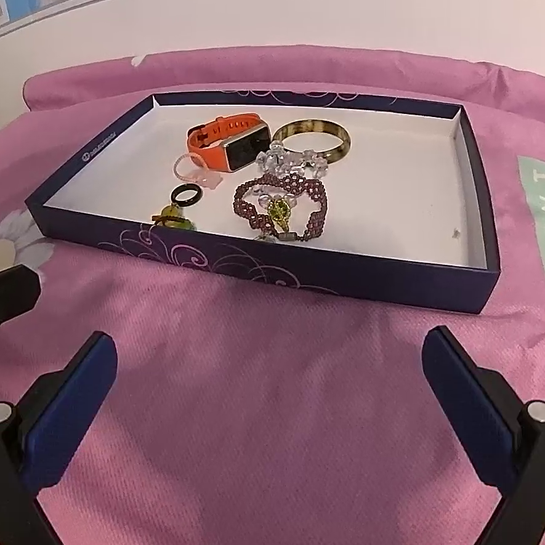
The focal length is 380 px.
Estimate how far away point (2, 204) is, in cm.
29.2
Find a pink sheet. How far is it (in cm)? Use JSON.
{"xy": [270, 449], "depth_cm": 13.0}
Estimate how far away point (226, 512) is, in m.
0.111
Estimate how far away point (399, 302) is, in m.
0.171
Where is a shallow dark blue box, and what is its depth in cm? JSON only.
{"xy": [462, 285], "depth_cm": 15.1}
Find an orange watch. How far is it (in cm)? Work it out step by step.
Pixel: (229, 143)
Opposite edges: (199, 155), (268, 127)
Span in the image = √((268 - 199)² + (155 - 127)²) = 74 px
True span ≈ 5.5 cm
Depth = focal length · true span / span in the image = 380 · 5.5 / 74 = 28.2 cm
